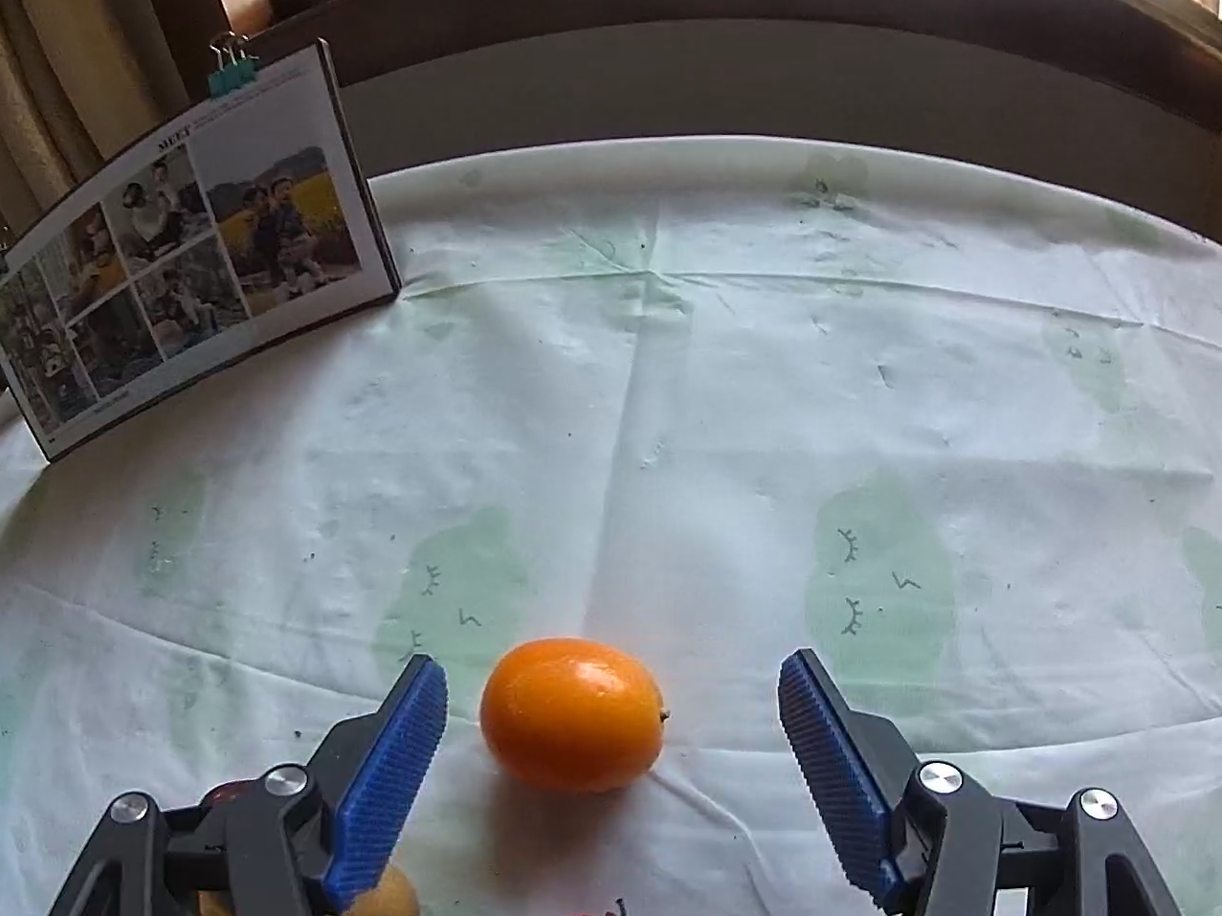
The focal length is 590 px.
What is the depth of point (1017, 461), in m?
0.16
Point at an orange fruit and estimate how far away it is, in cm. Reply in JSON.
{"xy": [572, 712], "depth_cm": 11.6}
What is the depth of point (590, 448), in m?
0.19
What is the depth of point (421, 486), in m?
0.19
